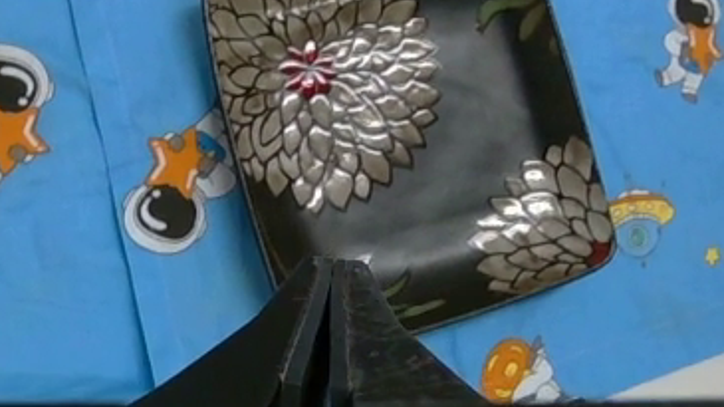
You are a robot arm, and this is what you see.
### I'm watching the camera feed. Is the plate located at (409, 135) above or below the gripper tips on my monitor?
Above.

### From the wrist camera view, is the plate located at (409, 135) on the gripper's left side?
No.

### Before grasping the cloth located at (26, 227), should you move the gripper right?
No.

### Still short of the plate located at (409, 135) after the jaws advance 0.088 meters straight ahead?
Yes.

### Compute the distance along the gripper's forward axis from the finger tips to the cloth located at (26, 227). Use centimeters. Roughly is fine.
Approximately 12 centimeters.

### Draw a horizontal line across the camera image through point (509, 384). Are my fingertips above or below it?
Above.

